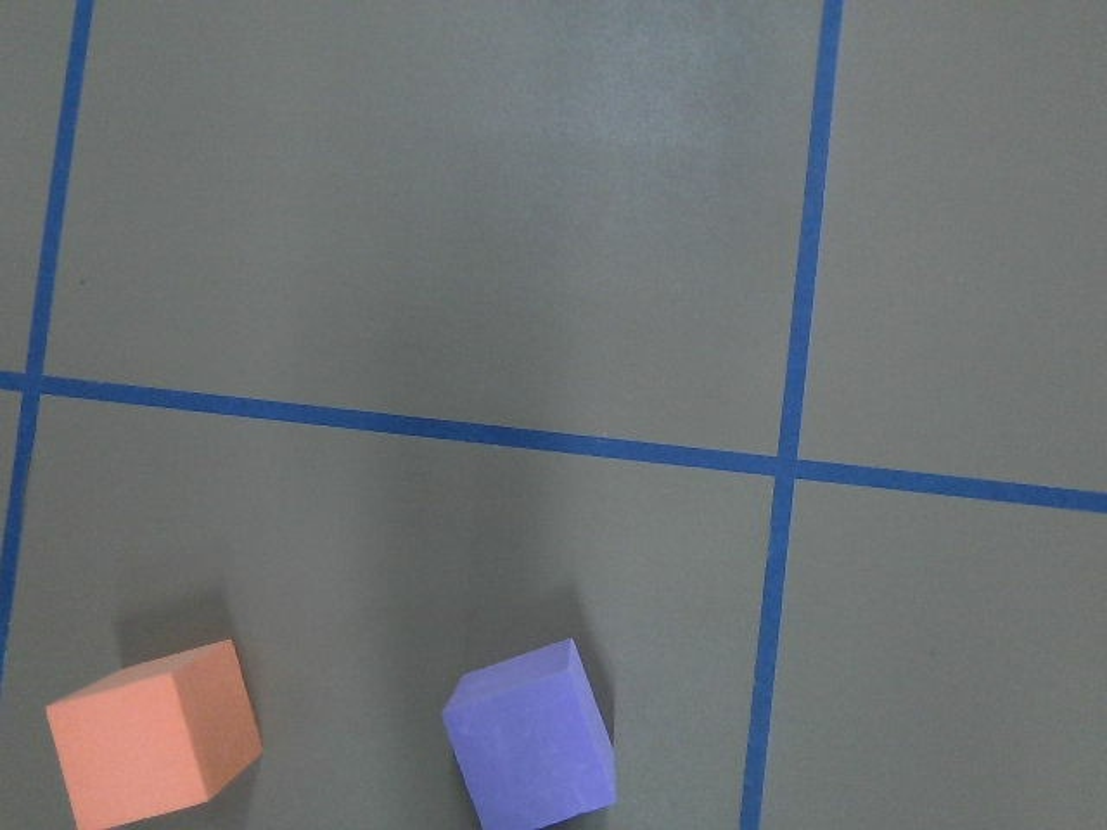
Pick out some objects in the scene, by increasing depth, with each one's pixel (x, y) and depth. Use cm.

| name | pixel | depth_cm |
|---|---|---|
| purple cube | [533, 749] | 34.9 |
| orange cube | [163, 735] | 35.2 |

